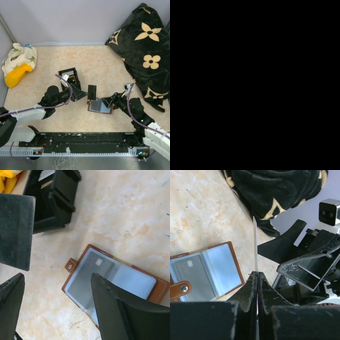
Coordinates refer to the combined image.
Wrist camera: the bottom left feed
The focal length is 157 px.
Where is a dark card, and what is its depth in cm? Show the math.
Pixel: (14, 231)
Opposite edges: (11, 266), (16, 194)
Span in the image = sqrt((16 - 11)**2 + (266 - 194)**2) = 72 px
Actual span ~ 8.4 cm
Depth = focal length * actual span / span in the image = 157 * 8.4 / 72 = 18.3 cm
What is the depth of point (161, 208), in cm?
23.6
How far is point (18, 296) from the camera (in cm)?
12.7
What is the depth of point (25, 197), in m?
0.17
